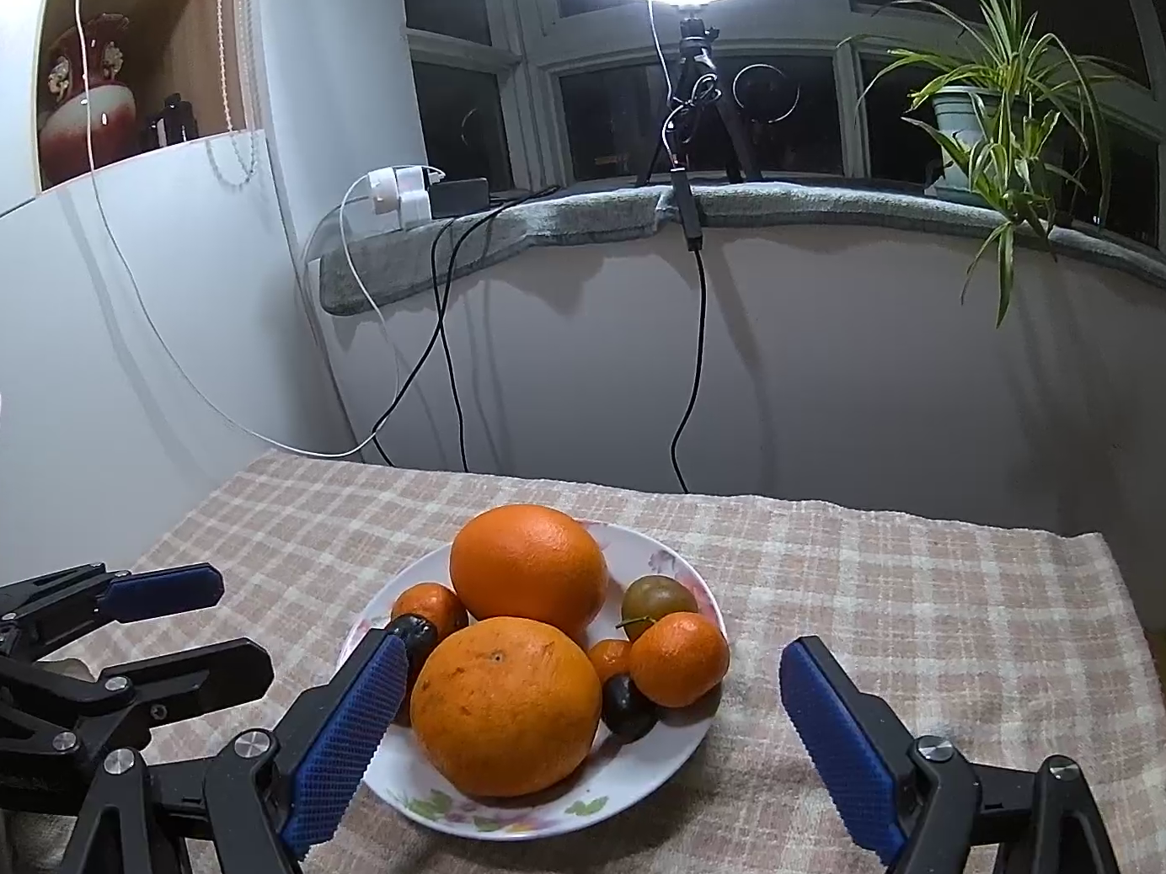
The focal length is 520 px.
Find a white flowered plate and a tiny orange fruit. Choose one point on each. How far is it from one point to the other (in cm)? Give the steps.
White flowered plate: at (616, 777), depth ≈ 17.1 cm
Tiny orange fruit: at (681, 656), depth ≈ 17.2 cm
Offset in the image plane ≈ 5.2 cm
Depth offset = 17.2 − 17.1 = 0.1 cm
Total distance = √(offset in the image plane² + depth offset²) = √(5.2² + 0.1²) = 5.2 cm
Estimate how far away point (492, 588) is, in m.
0.22
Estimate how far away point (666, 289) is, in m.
0.42
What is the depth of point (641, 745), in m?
0.18
